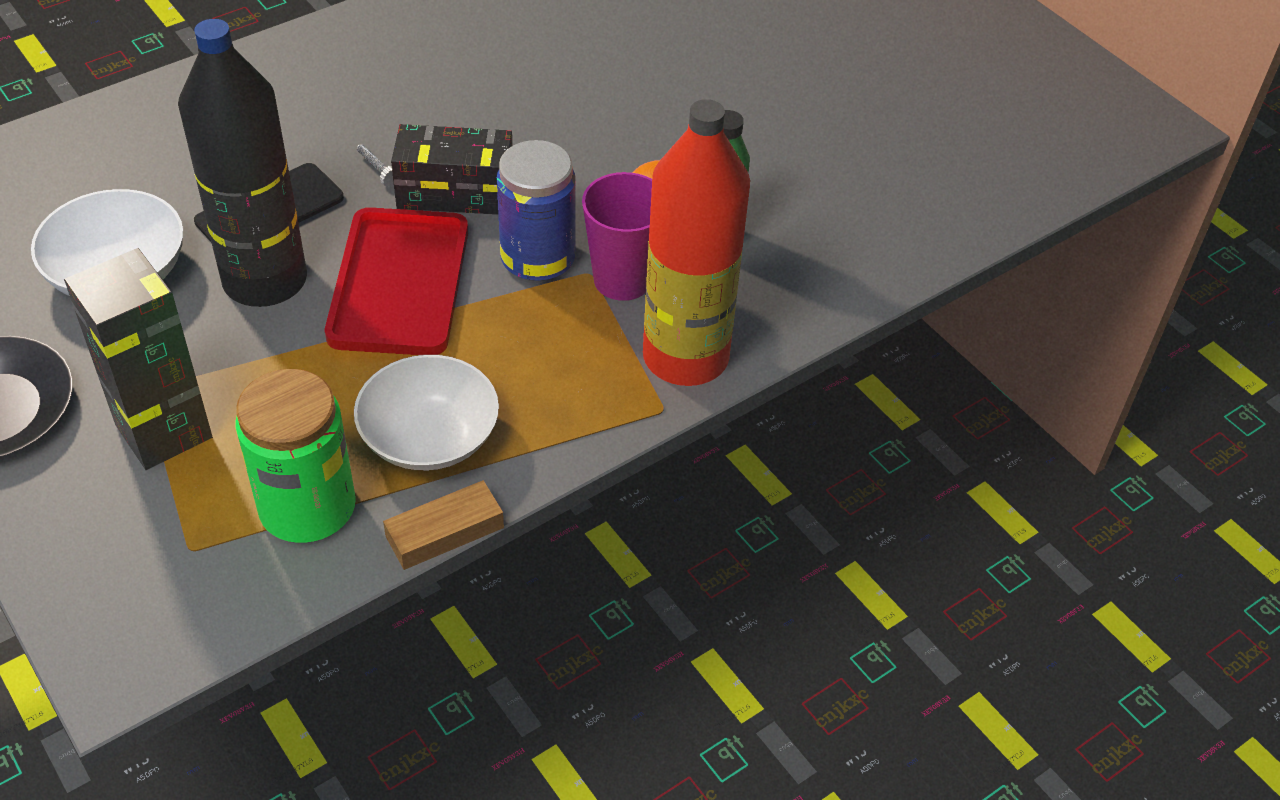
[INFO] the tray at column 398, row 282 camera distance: 1.60 metres
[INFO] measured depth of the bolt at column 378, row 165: 1.70 metres
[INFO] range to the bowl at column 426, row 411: 1.49 metres
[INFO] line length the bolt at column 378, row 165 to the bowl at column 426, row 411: 0.35 metres
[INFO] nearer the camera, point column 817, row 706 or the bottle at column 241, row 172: the bottle at column 241, row 172
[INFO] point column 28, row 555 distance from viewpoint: 1.38 metres
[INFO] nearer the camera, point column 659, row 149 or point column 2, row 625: point column 659, row 149
